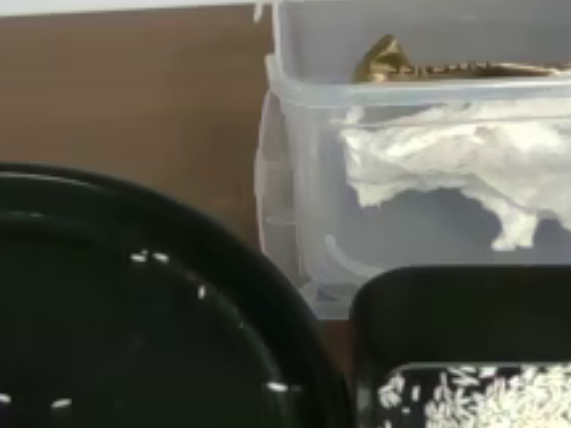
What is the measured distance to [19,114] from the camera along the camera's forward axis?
501 mm

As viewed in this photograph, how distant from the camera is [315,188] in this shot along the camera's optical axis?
321 millimetres

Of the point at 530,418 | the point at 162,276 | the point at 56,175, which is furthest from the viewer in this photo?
the point at 56,175

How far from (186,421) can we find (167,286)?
73 millimetres

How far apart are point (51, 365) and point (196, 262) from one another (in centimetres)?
7.3

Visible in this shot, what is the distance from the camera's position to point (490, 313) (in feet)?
1.044

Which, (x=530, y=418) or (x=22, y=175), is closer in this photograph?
(x=530, y=418)

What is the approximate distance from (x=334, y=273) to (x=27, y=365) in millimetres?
125

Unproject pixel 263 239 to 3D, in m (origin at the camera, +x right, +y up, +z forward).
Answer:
(-0.010, -0.011, 0.389)

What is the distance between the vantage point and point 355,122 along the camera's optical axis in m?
0.296

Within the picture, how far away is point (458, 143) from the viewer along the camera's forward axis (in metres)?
0.307

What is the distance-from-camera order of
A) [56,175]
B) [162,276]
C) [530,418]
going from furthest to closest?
[56,175] > [162,276] > [530,418]

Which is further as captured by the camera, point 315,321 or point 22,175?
point 22,175

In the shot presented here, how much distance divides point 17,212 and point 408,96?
0.211m

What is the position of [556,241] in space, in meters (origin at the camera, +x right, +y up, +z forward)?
(0.113, -0.011, 0.357)

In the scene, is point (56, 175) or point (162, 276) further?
point (56, 175)

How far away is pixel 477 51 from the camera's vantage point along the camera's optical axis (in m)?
0.474

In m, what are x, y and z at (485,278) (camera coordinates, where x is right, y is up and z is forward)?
(0.072, -0.023, 0.312)

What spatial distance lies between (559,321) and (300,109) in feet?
0.411

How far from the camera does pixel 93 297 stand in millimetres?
363

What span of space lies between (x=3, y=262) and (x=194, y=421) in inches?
5.13

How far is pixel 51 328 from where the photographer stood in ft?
1.144

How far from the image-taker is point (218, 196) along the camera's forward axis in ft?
1.397
